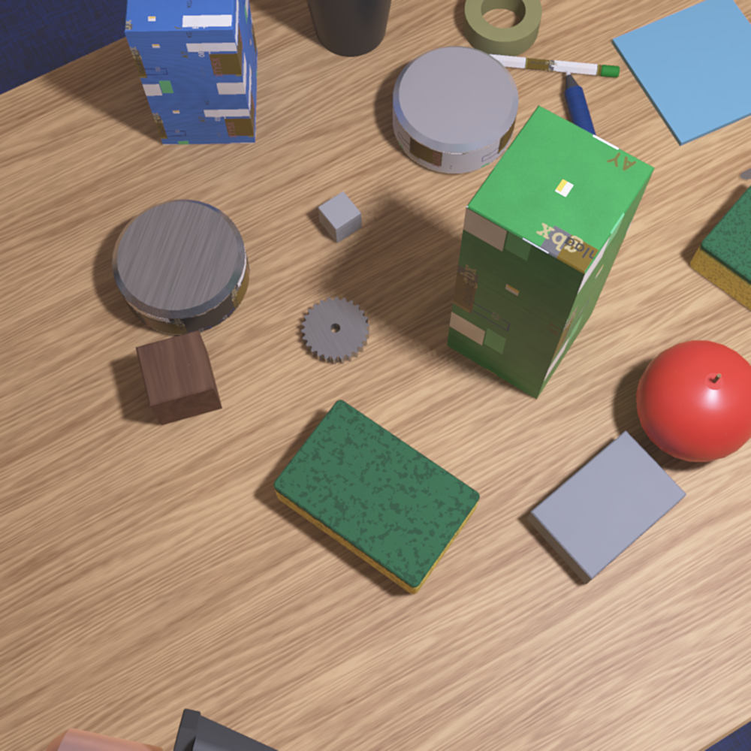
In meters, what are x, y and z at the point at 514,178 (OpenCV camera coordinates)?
(0.069, -0.098, 0.558)

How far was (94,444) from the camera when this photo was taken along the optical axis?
70.5 cm

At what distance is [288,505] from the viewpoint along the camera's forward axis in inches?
27.06

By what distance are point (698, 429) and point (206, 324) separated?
0.311 metres

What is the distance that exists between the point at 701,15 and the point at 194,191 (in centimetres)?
38.6

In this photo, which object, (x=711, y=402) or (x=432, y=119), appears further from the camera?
(x=432, y=119)

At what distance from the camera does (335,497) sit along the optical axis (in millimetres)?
661

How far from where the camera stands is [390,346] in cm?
72.7

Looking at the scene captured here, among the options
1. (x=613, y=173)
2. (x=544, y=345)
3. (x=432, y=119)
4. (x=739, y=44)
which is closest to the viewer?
(x=613, y=173)

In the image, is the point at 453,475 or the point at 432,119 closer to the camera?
the point at 453,475

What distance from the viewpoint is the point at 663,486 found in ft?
2.203

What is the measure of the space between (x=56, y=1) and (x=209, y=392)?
4.433 feet

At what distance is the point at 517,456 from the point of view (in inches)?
27.56

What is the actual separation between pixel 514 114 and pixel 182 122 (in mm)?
224

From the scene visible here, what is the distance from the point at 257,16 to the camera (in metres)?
0.819

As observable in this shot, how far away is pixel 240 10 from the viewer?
2.317 feet

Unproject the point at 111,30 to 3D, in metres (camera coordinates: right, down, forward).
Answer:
(-0.422, -0.552, 1.788)
